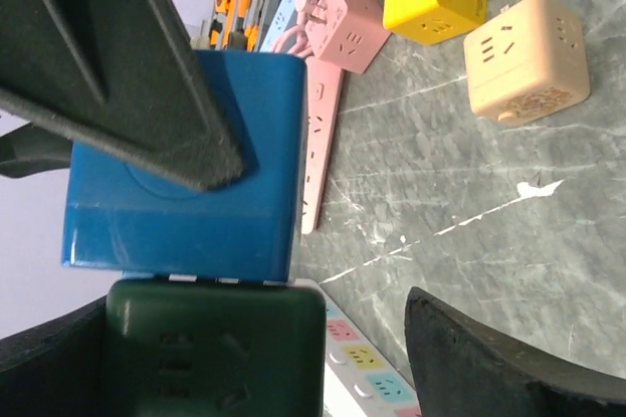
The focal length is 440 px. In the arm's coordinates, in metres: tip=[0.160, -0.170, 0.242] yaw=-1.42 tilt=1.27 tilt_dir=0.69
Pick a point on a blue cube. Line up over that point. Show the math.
Blue cube: pixel (151, 226)
Spot straight below the gripper: (601, 289)
Offset right in the image ≈ 0.022 m (measured parallel to the ground, though from here the point appears left of the landing spot)
Offset up in the image ≈ 0.018 m
Image right, in the arm's axes = (cos(yaw), sin(yaw)) = (cos(-1.42), sin(-1.42)) = (0.150, -0.989)
Image up, in the arm's axes = (-sin(yaw), cos(yaw)) = (0.989, 0.150)
Move = offset right * image right + offset up * image up = 0.022 * (0.150, -0.989) + 0.018 * (0.989, 0.150) = (0.021, -0.019) m
New position = tip + move = (0.160, -0.170) + (0.021, -0.019) = (0.181, -0.189) m
Length of the move = sqrt(0.021^2 + (-0.019)^2) = 0.028 m
Lined up to begin with (within 0.02 m)? 0.028 >= 0.02, so no
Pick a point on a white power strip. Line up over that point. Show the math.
White power strip: pixel (370, 396)
Spot straight below the gripper: (601, 289)
Offset right in the image ≈ -0.152 m
Offset up in the image ≈ -0.094 m
Image right, in the arm's axes = (cos(yaw), sin(yaw)) = (cos(-1.42), sin(-1.42)) = (0.150, -0.989)
Image up, in the arm's axes = (-sin(yaw), cos(yaw)) = (0.989, 0.150)
Move = offset right * image right + offset up * image up = -0.152 * (0.150, -0.989) + (-0.094) * (0.989, 0.150) = (-0.116, 0.136) m
New position = tip + move = (0.160, -0.170) + (-0.116, 0.136) = (0.044, -0.034) m
Length of the move = sqrt((-0.116)^2 + 0.136^2) = 0.179 m
Lined up to begin with (within 0.02 m)? 0.179 >= 0.02, so no
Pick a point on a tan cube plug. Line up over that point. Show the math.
Tan cube plug: pixel (524, 49)
Spot straight below the gripper: (601, 289)
Offset right in the image ≈ -0.012 m
Offset up in the image ≈ 0.145 m
Image right, in the arm's axes = (cos(yaw), sin(yaw)) = (cos(-1.42), sin(-1.42)) = (0.150, -0.989)
Image up, in the arm's axes = (-sin(yaw), cos(yaw)) = (0.989, 0.150)
Move = offset right * image right + offset up * image up = -0.012 * (0.150, -0.989) + 0.145 * (0.989, 0.150) = (0.142, 0.034) m
New position = tip + move = (0.160, -0.170) + (0.142, 0.034) = (0.302, -0.136) m
Length of the move = sqrt(0.142^2 + 0.034^2) = 0.146 m
Lined up to begin with (within 0.02 m)? 0.146 >= 0.02, so no
